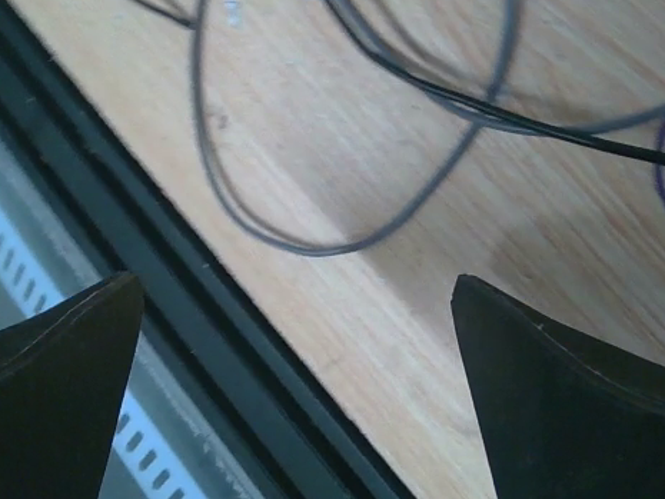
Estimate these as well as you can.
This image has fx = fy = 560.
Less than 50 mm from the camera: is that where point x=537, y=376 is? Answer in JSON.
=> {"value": false}
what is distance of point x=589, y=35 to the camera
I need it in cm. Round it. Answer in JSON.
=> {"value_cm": 14}
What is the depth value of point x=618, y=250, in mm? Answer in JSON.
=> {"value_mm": 147}
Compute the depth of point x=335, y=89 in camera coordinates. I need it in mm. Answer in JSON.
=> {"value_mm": 178}
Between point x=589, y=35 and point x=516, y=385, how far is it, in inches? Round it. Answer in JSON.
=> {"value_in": 3}
